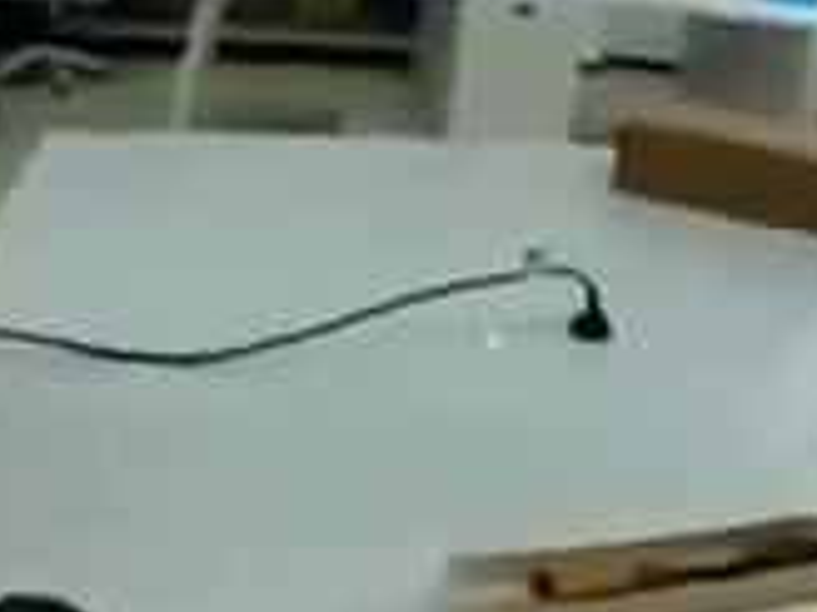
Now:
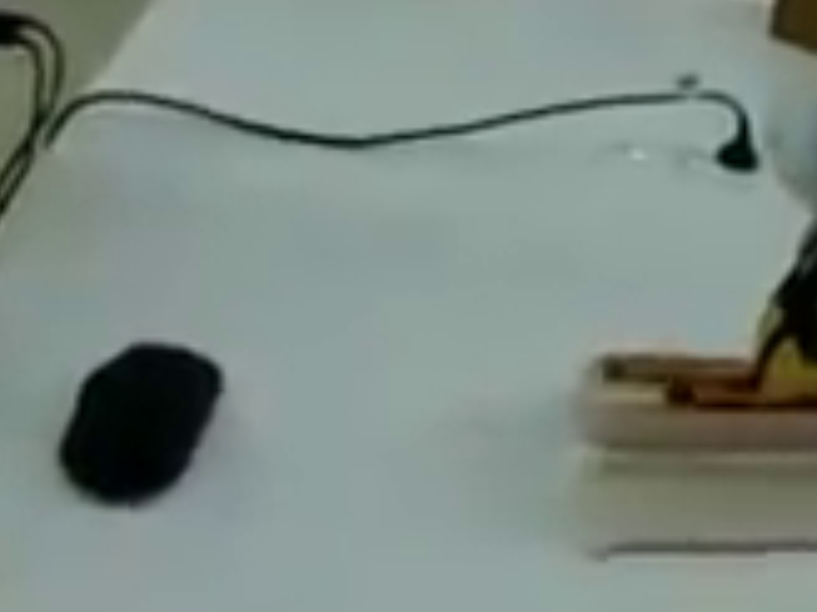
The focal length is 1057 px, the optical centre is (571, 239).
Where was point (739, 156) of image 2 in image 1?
[592, 327]
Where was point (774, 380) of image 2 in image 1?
[642, 561]
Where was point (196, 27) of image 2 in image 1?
[39, 250]
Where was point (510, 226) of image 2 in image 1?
[365, 429]
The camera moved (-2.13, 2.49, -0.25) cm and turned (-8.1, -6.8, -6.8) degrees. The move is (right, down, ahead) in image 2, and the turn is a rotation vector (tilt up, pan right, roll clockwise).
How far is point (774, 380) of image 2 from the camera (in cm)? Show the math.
Same point in image 1: (642, 561)
Lens distortion: too large to triangulate
Depth ≈ 55.8 cm
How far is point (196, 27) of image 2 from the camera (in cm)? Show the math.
Same point in image 1: (39, 250)
Lens distortion: too large to triangulate
Depth ≈ 94.1 cm
